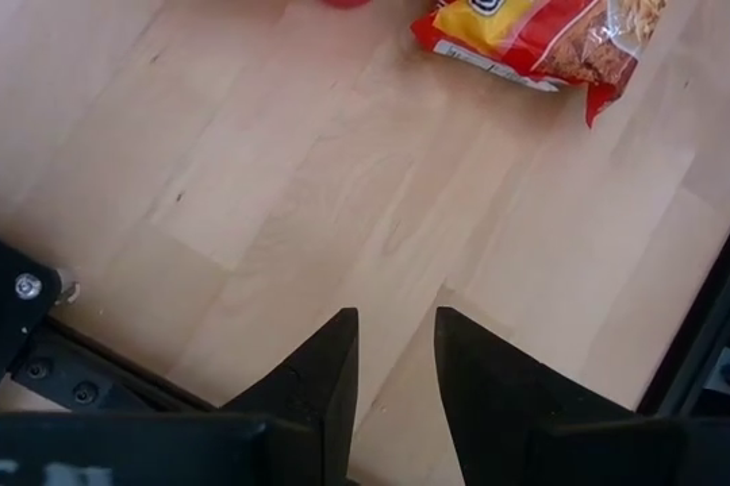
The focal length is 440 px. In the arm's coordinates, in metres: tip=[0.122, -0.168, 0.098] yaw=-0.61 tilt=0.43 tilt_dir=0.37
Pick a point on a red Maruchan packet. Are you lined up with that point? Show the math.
Red Maruchan packet: at (549, 42)
Spot straight below the gripper: (322, 287)
Gap right in the image ≈ 0.100 m
Gap up in the image ≈ 0.114 m
Image right, in the arm's axes = (cos(yaw), sin(yaw)) = (cos(-0.61), sin(-0.61)) = (0.820, -0.573)
Image up, in the arm's axes = (-sin(yaw), cos(yaw)) = (0.573, 0.820)
Move = gap right × image right + gap up × image up = 0.100 × (0.820, -0.573) + 0.114 × (0.573, 0.820) = (0.147, 0.036) m
Goal = tip + move = (0.122, -0.168) + (0.147, 0.036) = (0.269, -0.132) m
Distance to move = √(0.147² + 0.036²) = 0.151 m
Lined up (within 0.02 m)? 0.151 ≥ 0.02, so no
